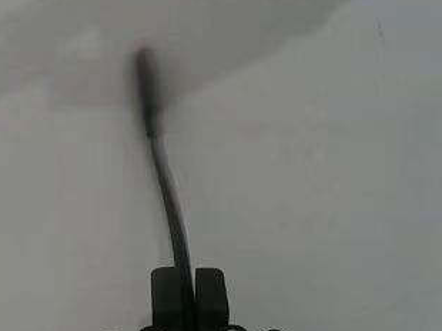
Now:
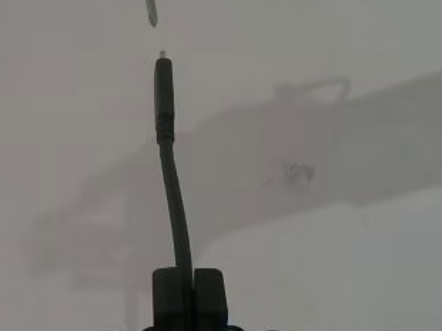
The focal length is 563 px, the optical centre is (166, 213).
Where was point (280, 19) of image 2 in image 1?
out of view
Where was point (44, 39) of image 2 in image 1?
out of view
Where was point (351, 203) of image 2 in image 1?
[360, 7]
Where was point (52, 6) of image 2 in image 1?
out of view
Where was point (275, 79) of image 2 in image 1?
out of view
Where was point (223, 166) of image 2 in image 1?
out of view
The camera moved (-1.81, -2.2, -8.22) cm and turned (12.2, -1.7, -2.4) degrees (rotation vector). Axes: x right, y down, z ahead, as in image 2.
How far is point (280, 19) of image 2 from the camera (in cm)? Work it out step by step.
Same point in image 1: out of view, so can't triangulate
Depth ≈ 38.3 cm
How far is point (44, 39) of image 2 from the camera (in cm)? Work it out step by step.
Same point in image 1: out of view, so can't triangulate
Depth ≈ 46.2 cm
